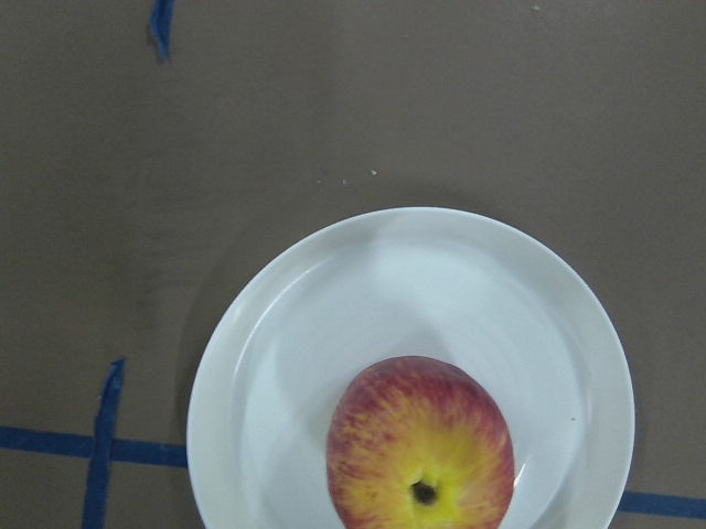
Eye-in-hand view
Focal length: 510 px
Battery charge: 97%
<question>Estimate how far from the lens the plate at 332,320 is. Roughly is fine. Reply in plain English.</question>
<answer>Roughly 22 cm from the viewpoint.</answer>
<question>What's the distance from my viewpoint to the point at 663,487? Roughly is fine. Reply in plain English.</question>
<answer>It's roughly 24 cm from the lens.</answer>
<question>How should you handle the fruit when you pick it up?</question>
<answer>Grip it gently around its sides so it doesn't bruise or roll away.</answer>
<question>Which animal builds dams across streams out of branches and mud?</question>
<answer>Beavers build dams out of branches and mud.</answer>
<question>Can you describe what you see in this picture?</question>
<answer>A red and yellow apple sits in a round white dish on a brown surface marked with strips of blue tape.</answer>
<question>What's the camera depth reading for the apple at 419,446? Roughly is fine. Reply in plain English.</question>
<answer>It's roughly 17 cm from the lens.</answer>
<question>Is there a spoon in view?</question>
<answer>No, there isn't.</answer>
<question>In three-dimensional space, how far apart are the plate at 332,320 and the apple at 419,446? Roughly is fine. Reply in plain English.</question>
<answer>7 cm or so.</answer>
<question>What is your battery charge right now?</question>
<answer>It's 97%.</answer>
